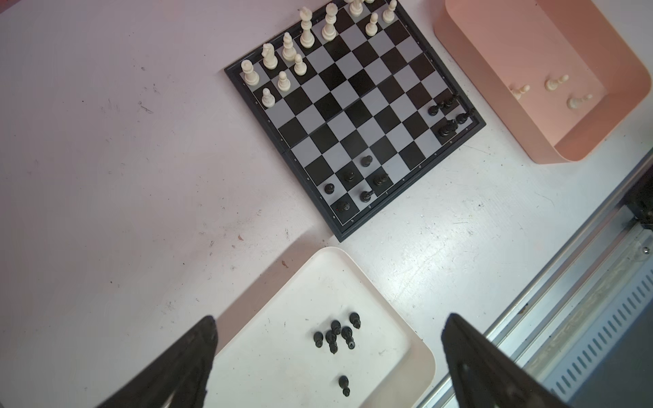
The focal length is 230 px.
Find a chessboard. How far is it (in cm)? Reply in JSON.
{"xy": [377, 101], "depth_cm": 29.9}
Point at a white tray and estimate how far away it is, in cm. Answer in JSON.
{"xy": [270, 367], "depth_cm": 27.4}
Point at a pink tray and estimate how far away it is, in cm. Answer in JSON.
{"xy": [515, 43], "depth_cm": 34.6}
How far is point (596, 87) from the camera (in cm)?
35.1
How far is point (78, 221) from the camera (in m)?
0.28
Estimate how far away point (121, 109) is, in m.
0.29
